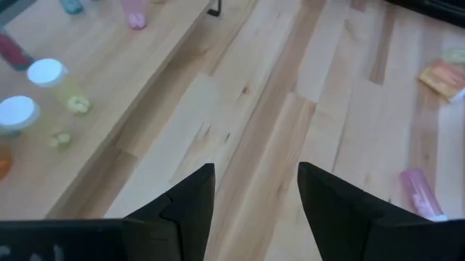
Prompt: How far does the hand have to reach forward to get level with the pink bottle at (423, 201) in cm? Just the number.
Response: 14.6

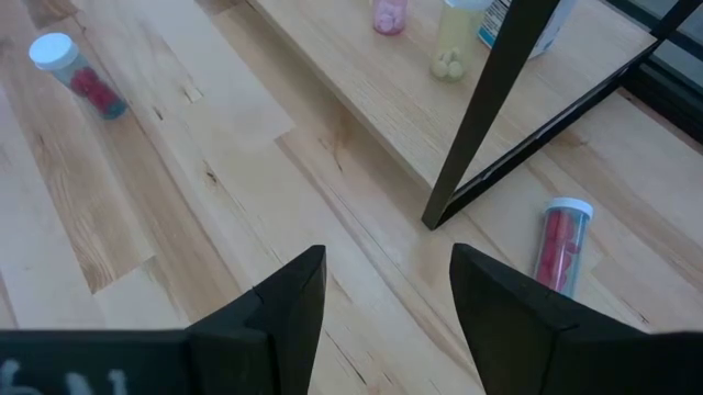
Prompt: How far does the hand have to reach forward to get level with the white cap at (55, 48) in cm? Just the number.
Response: 15.2

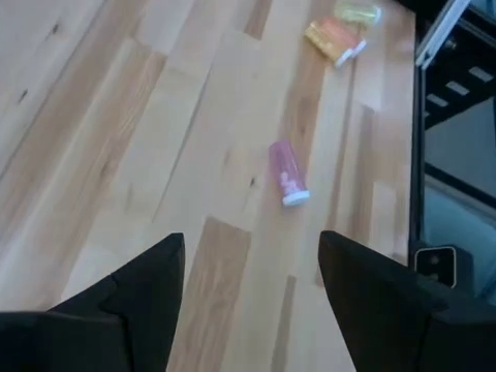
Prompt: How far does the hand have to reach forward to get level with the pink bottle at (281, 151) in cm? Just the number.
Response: 24.7

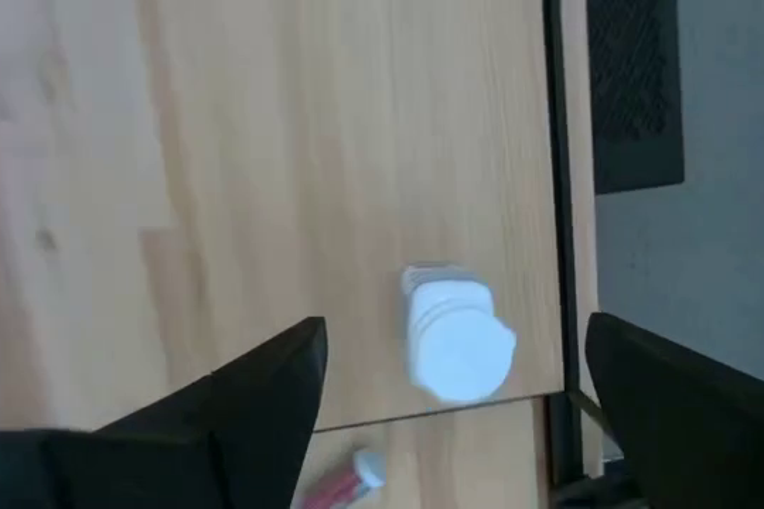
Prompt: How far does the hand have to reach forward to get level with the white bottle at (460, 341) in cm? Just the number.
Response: 6.4

